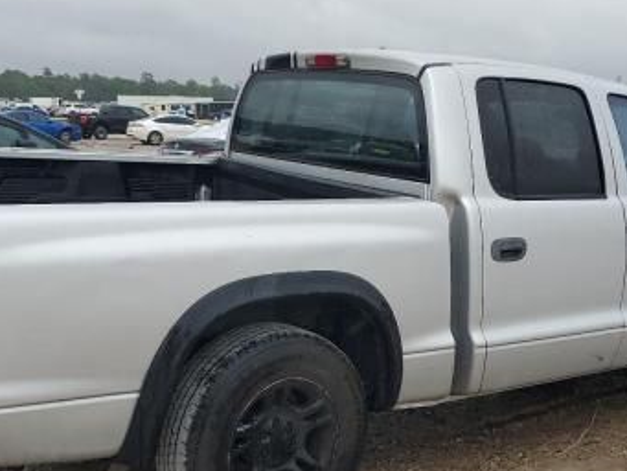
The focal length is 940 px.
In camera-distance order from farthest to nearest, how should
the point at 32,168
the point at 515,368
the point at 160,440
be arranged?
the point at 32,168 → the point at 515,368 → the point at 160,440

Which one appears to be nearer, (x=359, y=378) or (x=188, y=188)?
(x=359, y=378)

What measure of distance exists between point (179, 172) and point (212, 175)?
6.9 inches

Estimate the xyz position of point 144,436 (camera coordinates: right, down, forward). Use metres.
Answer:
(-0.54, 0.64, 2.97)

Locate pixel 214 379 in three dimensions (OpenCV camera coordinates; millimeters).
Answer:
(-319, 463, 3001)

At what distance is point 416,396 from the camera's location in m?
3.53

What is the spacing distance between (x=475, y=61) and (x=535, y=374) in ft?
4.38

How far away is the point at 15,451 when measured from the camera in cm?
276

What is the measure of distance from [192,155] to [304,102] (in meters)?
0.93

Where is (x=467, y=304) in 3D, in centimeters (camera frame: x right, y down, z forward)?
(59, 26, 359)

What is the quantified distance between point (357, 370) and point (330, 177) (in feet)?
3.27

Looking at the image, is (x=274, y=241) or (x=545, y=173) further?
(x=545, y=173)

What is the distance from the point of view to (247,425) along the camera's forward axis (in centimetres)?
314

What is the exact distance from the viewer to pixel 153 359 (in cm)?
291

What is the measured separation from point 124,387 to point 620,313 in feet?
7.74

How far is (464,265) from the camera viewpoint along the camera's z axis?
357 cm

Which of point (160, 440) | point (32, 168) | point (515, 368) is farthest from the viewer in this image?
point (32, 168)

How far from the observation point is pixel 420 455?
4263 millimetres

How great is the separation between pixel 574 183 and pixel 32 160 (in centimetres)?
251

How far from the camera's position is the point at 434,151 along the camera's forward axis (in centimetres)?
364

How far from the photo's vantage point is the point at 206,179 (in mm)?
5030

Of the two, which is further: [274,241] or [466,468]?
[466,468]

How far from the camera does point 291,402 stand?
3.25 metres
